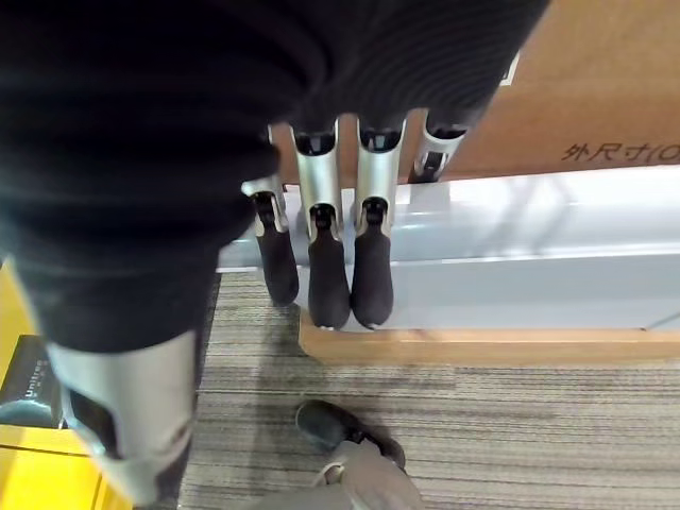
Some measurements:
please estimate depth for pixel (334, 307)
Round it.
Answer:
Maybe 12 cm.
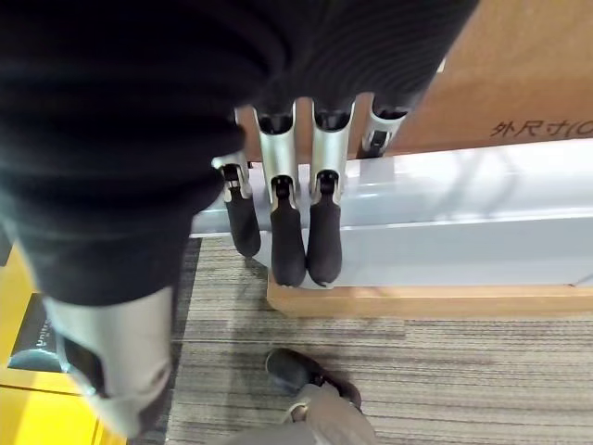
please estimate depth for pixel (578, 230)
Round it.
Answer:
Maybe 17 cm.
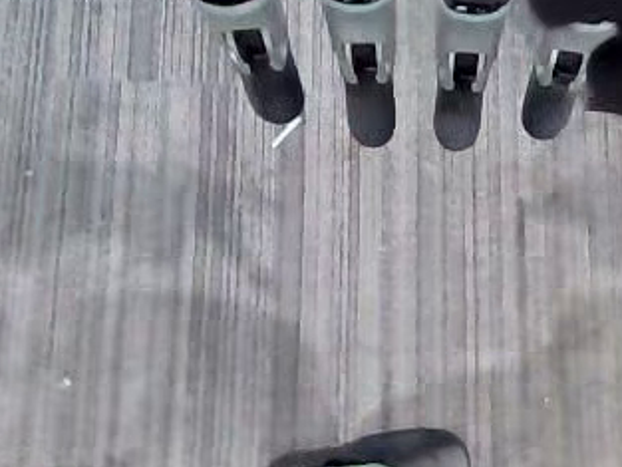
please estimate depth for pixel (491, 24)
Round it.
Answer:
Maybe 14 cm.
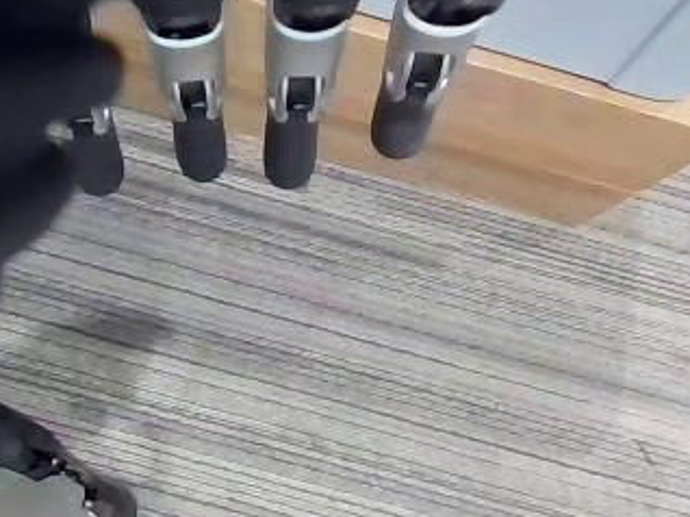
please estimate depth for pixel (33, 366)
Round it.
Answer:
Maybe 53 cm.
